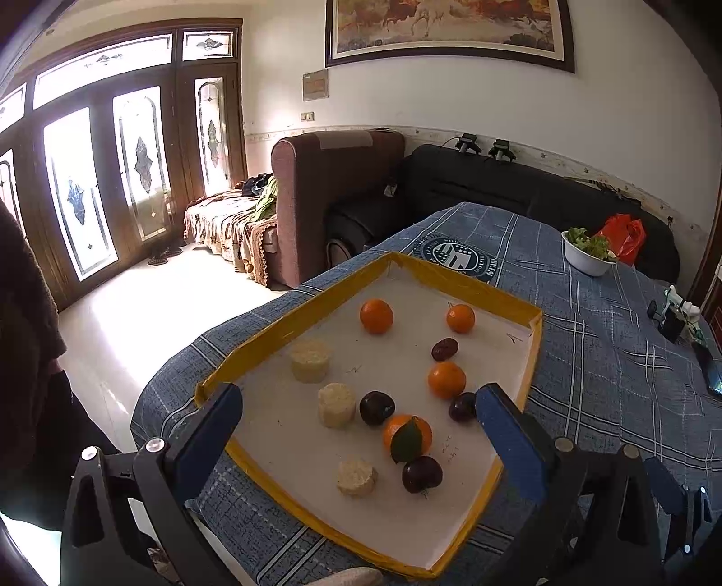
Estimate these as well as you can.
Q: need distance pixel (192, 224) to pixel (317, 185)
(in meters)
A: 1.559 meters
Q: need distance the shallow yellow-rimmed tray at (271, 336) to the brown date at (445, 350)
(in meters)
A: 0.175 meters
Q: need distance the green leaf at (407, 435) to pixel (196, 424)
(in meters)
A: 0.142 meters
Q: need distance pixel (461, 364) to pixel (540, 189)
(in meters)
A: 1.437 meters
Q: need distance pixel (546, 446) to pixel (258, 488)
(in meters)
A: 0.187 meters
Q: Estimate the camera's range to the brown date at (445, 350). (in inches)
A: 10.8 inches
